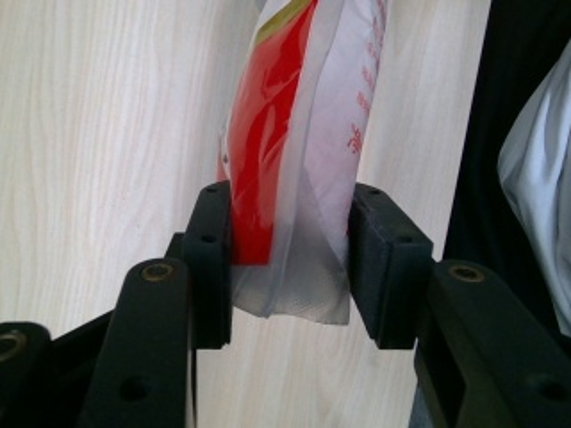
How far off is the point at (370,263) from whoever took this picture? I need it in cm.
8.9 cm
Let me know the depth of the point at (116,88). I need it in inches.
12.8 in
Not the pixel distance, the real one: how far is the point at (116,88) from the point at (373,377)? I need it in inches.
12.9 in
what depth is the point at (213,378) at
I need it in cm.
32.6 cm
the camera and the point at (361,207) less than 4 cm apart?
no
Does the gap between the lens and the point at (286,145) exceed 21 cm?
no
